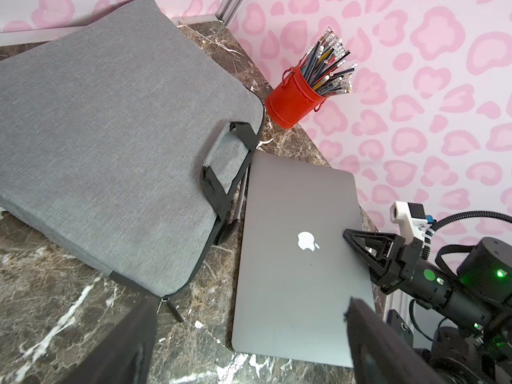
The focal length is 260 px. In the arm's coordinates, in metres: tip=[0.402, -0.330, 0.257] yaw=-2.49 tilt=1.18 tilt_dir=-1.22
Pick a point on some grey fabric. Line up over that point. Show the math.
Grey fabric: at (81, 128)
Where the gripper would land: (116, 340)
Offset right in the image ≈ -0.096 m
Offset up in the image ≈ 0.198 m
Image right, in the arm's axes = (cos(yaw), sin(yaw)) = (cos(-2.49), sin(-2.49)) = (-0.795, -0.606)
Image up, in the arm's axes = (-sin(yaw), cos(yaw)) = (0.606, -0.795)
Move = offset right * image right + offset up * image up = -0.096 * (-0.795, -0.606) + 0.198 * (0.606, -0.795) = (0.196, -0.099) m
New position = tip + move = (0.402, -0.330) + (0.196, -0.099) = (0.598, -0.429) m
Distance to move = sqrt(0.196^2 + (-0.099)^2) = 0.220 m
Already lined up (within 0.02 m)? 0.220 >= 0.02, so no
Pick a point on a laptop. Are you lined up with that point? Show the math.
Laptop: at (301, 270)
Where the gripper would land: (116, 340)
Offset right in the image ≈ 0.241 m
Offset up in the image ≈ 0.089 m
Image right, in the arm's axes = (cos(yaw), sin(yaw)) = (cos(-2.49), sin(-2.49)) = (-0.795, -0.606)
Image up, in the arm's axes = (-sin(yaw), cos(yaw)) = (0.606, -0.795)
Move = offset right * image right + offset up * image up = 0.241 * (-0.795, -0.606) + 0.089 * (0.606, -0.795) = (-0.138, -0.217) m
New position = tip + move = (0.402, -0.330) + (-0.138, -0.217) = (0.264, -0.547) m
Distance to move = sqrt((-0.138)^2 + (-0.217)^2) = 0.257 m
Lined up (within 0.02 m)? 0.257 >= 0.02, so no
